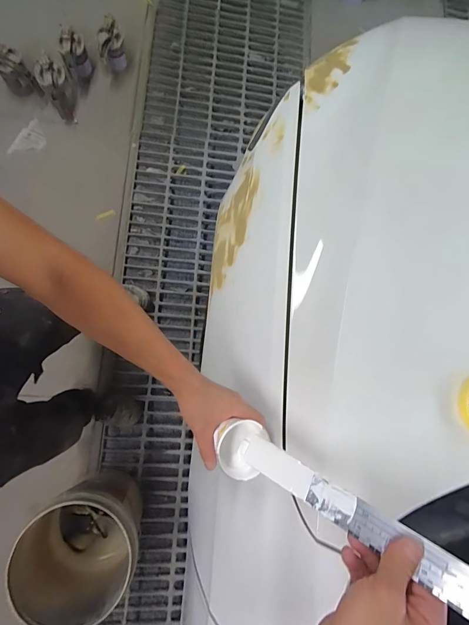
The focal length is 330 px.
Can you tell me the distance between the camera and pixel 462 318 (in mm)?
2330

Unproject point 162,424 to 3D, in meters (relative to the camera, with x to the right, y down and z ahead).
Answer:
(-0.281, 0.436, 1.282)

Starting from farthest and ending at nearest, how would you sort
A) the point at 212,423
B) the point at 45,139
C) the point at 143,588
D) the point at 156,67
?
the point at 156,67 > the point at 45,139 > the point at 143,588 > the point at 212,423

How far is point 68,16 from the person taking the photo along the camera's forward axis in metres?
1.525

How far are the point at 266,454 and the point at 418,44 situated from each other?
1.071 metres

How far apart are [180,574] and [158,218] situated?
1364mm

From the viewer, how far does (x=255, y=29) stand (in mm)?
1597

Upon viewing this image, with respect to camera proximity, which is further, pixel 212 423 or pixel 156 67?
pixel 156 67

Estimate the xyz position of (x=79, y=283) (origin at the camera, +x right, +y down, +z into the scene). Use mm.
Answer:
(-178, -33, 377)

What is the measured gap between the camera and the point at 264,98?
5.119ft

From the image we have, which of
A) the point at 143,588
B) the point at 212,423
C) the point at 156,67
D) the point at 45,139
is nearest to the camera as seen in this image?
the point at 212,423

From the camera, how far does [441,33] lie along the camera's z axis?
808mm

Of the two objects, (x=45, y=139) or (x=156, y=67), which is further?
(x=156, y=67)

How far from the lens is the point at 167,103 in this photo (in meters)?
1.463

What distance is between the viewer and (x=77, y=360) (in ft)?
3.845

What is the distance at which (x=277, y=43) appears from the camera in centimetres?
160.8

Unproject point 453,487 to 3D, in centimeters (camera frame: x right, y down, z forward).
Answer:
(26.8, 21.4, 40.3)

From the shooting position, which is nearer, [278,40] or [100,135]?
[100,135]

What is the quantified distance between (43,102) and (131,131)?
1.165ft

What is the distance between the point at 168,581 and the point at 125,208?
1.427m

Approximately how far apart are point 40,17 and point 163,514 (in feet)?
7.116

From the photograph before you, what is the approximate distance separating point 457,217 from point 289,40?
1.289m

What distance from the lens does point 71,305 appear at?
0.380 meters
